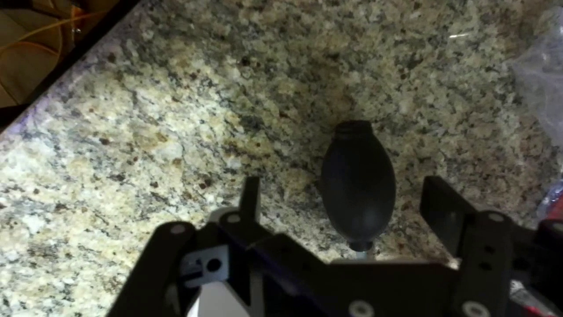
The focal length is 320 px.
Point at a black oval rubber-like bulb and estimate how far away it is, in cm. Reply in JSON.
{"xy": [358, 189], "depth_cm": 20.8}
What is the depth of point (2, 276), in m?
0.23
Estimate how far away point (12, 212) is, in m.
0.22
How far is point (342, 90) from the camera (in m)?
0.24
